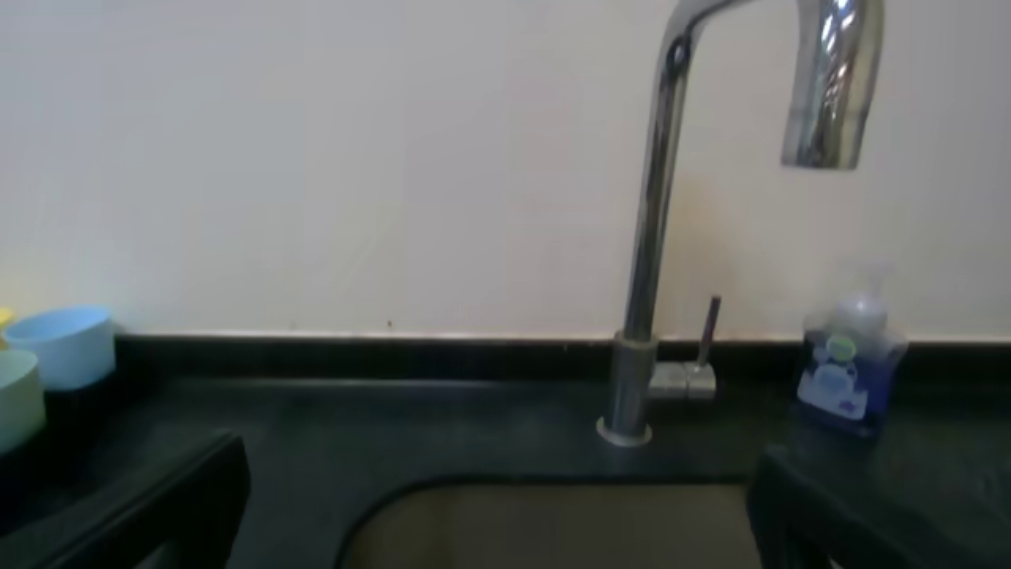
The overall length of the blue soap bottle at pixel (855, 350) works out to 5 inches.
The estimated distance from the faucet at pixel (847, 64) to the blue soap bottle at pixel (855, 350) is 14 inches.
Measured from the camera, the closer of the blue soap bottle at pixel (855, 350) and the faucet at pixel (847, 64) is the faucet.
